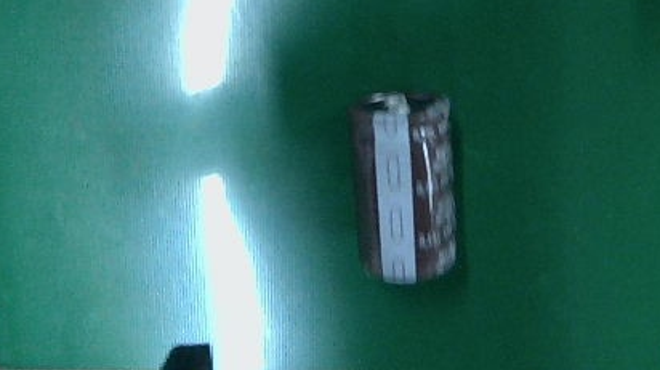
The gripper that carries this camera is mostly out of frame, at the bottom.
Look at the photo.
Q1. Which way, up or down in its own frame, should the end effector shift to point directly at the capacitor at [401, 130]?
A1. up

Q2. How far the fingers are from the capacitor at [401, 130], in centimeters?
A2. 7.4 centimeters

